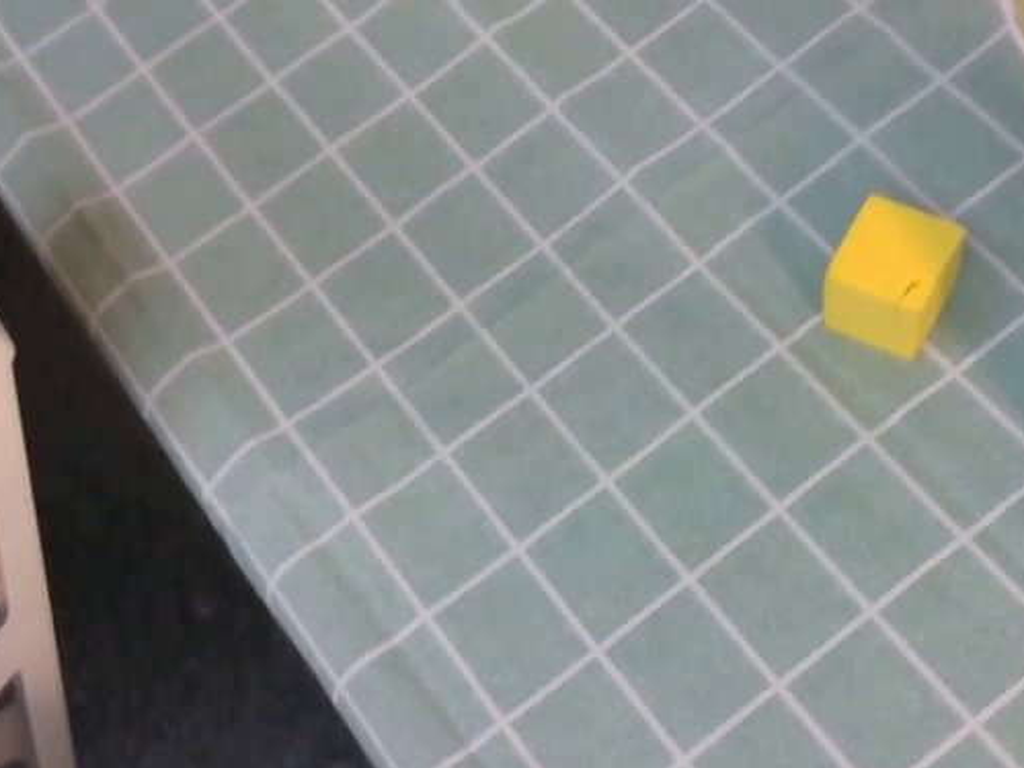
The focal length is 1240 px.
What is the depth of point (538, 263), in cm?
49.9
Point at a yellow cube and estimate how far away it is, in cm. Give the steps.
Pixel: (893, 272)
Opposite edges: (866, 341), (916, 211)
Apparent size = sqrt((916 - 866)**2 + (341 - 211)**2) = 139 px
True size ~ 4.9 cm
Depth = focal length * true size / apparent size = 1240 * 4.9 / 139 = 43.7 cm
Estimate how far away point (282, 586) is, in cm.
47.1
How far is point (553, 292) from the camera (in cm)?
49.4
